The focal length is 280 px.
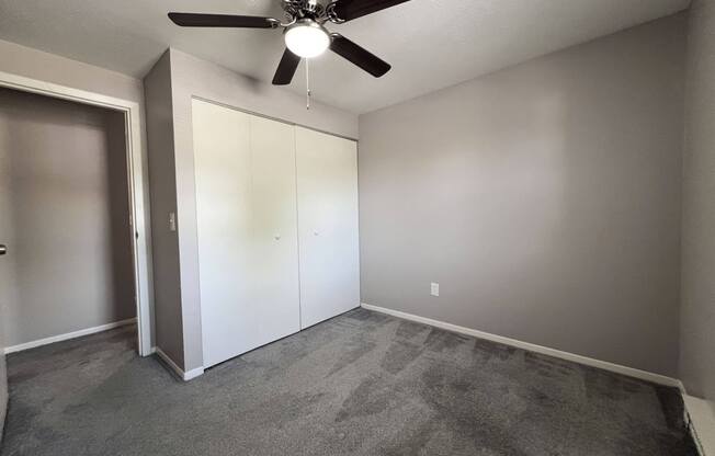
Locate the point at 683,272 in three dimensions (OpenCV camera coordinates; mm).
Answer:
(1961, 267, 1685)

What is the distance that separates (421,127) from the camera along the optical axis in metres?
2.80

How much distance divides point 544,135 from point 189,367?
10.3ft

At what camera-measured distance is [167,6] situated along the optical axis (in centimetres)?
152

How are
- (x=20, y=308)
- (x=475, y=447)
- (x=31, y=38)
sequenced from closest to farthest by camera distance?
(x=475, y=447)
(x=31, y=38)
(x=20, y=308)

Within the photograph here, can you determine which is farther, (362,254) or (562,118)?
(362,254)

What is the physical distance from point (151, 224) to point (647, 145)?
3.58 meters

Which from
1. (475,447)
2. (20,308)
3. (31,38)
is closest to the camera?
(475,447)

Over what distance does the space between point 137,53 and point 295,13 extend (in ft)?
4.57

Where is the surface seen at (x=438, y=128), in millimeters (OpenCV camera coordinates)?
(773, -952, 2689)

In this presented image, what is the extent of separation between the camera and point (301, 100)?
265 centimetres

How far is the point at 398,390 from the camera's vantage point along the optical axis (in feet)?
5.96

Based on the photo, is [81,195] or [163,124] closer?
[163,124]

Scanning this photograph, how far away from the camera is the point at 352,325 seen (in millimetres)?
2889

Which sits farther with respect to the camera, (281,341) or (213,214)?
(281,341)

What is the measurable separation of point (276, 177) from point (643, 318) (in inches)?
114

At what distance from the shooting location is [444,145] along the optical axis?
8.72ft

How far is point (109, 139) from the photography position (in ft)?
9.41

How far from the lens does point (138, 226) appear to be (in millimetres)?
2227

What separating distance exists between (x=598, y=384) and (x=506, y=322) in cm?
68

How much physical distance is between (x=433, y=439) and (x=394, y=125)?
8.83ft

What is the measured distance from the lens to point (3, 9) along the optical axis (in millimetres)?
1486

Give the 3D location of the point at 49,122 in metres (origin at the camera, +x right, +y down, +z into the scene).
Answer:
(-2.81, -0.97, 2.56)
